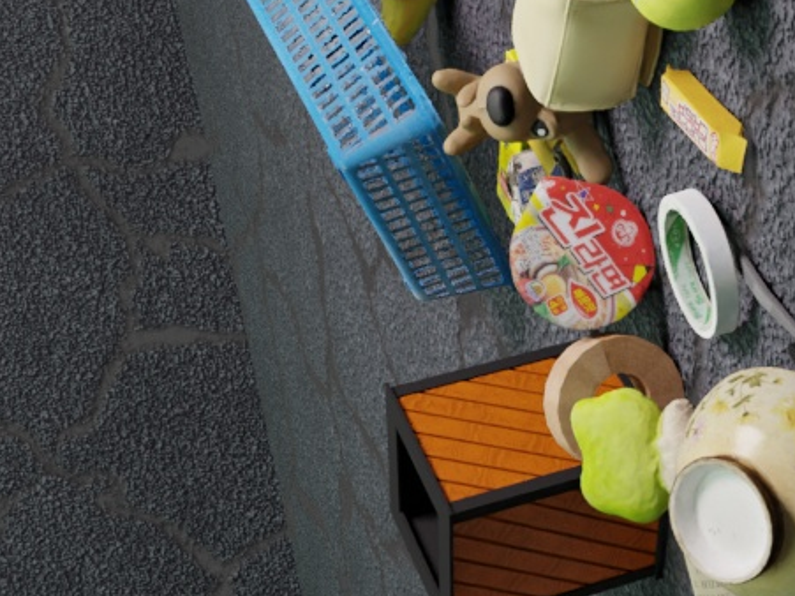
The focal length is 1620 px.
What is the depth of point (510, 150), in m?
1.244
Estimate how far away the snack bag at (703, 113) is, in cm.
96.8
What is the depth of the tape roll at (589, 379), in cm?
111.1
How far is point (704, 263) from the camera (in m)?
0.997
